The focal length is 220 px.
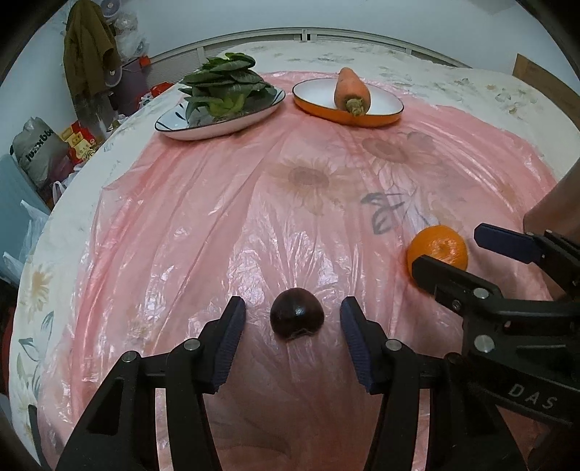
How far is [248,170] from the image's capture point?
7.02 inches

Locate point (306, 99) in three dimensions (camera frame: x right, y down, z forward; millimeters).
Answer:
(20, -198, 258)

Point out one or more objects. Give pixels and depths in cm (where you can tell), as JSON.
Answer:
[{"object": "small dark round fruit", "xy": [296, 319], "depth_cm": 10.5}, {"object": "white plate", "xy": [203, 132], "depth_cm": 21.4}, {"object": "pink plastic sheet", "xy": [290, 217], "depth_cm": 15.0}, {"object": "carrot", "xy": [351, 89], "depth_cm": 22.1}, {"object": "orange-rimmed plate", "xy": [384, 111]}]

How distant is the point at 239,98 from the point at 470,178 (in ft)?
1.00

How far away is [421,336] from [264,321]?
0.311ft

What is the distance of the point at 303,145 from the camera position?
20.4 centimetres

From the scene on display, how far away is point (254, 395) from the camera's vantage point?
95 millimetres

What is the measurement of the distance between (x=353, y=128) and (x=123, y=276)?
0.28 metres

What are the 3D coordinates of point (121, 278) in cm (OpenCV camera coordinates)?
(-12.0, 2.4, 12.3)

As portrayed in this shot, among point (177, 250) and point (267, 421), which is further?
point (177, 250)

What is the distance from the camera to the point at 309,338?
114 millimetres

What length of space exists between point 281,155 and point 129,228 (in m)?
0.15

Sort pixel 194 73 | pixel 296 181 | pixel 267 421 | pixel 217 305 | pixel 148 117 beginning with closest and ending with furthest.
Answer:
pixel 267 421, pixel 217 305, pixel 296 181, pixel 194 73, pixel 148 117

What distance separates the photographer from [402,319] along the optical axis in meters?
0.12

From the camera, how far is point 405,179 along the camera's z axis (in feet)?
0.59

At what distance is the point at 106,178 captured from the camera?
21.5 centimetres

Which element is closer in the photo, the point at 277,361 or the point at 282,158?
the point at 277,361

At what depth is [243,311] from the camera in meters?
0.11
